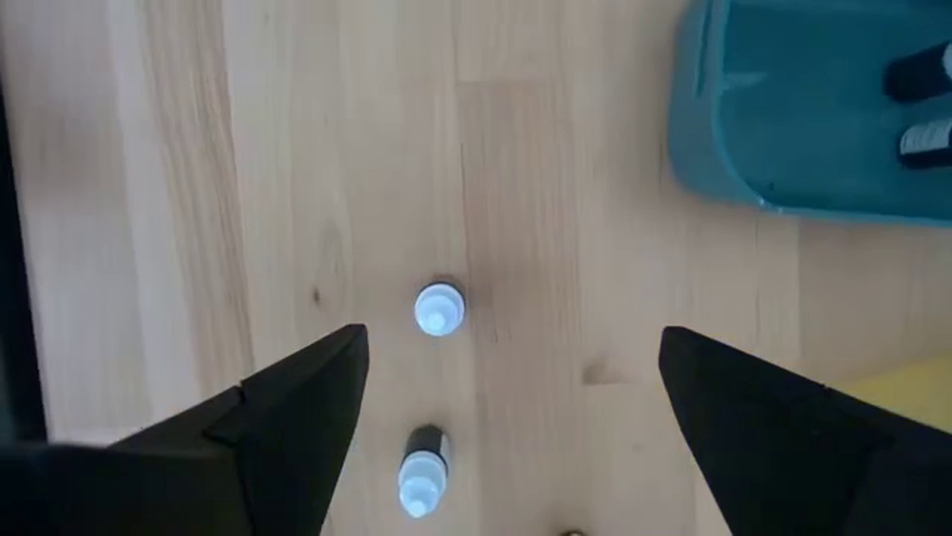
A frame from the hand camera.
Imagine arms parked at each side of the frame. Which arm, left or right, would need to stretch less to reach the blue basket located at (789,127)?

Right.

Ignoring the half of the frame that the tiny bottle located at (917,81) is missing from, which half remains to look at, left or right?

Right.

